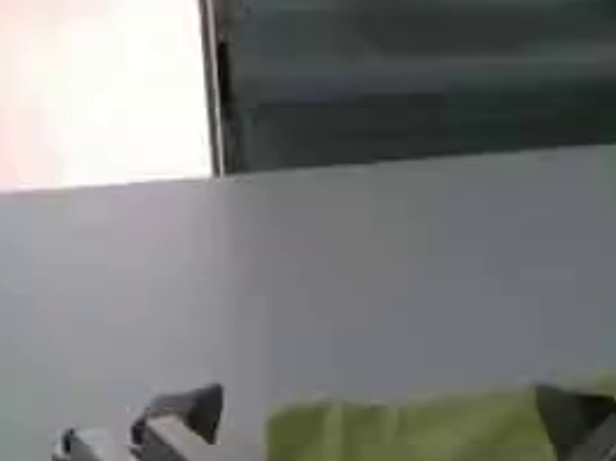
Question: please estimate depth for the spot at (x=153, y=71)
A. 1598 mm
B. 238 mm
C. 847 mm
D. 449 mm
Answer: A. 1598 mm

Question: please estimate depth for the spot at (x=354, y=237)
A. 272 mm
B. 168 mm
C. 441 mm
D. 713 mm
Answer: C. 441 mm

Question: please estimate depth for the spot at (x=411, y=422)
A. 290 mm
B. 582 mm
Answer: A. 290 mm

